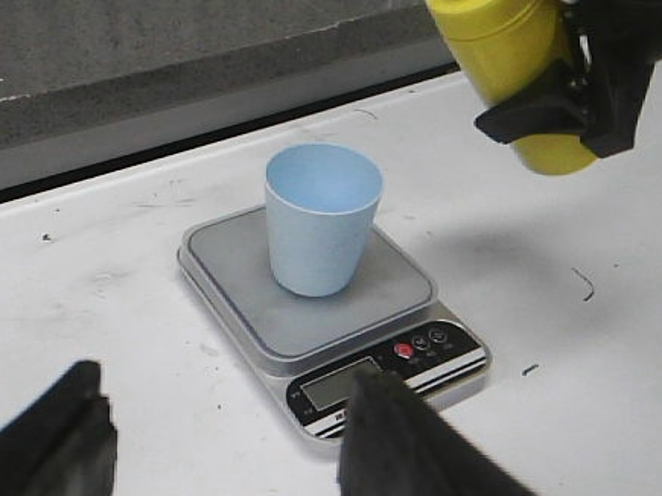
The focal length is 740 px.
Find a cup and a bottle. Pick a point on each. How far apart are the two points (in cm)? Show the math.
Cup: at (324, 187), depth ≈ 50.7 cm
Bottle: at (496, 20), depth ≈ 38.3 cm
Difference across the image ≈ 10.6 cm
Depth difference = 50.7 - 38.3 = 12.4 cm
Distance = √(difference across the image² + depth difference²) = √(10.6² + 12.4²) = 16.3 cm
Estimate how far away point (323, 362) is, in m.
0.475
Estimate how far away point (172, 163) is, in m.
0.683
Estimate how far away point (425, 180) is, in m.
0.677
